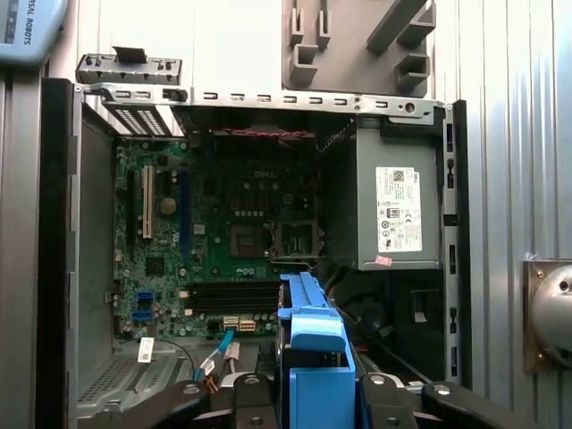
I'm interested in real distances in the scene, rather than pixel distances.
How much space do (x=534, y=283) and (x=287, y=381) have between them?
531 mm

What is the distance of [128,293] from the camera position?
1.374ft

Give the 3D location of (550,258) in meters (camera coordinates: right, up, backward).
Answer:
(0.394, -0.059, -0.521)

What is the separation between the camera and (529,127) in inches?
20.65

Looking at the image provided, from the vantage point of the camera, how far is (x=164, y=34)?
0.45 m

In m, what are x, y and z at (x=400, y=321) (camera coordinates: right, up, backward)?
(0.144, -0.128, -0.441)

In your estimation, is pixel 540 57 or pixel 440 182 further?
pixel 540 57

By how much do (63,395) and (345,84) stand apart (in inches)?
18.01

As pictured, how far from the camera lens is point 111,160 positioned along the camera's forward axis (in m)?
0.42

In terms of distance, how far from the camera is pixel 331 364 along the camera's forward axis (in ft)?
0.39

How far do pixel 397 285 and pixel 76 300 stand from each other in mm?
359

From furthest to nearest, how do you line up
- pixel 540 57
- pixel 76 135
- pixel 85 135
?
pixel 540 57
pixel 85 135
pixel 76 135

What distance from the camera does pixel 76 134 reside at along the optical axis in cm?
27.7

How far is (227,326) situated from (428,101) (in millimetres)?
329

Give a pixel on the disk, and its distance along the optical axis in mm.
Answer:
[313, 352], 119 mm

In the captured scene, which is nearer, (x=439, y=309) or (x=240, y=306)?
(x=439, y=309)

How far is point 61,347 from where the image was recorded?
26.4 centimetres

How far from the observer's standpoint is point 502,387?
1.653 feet
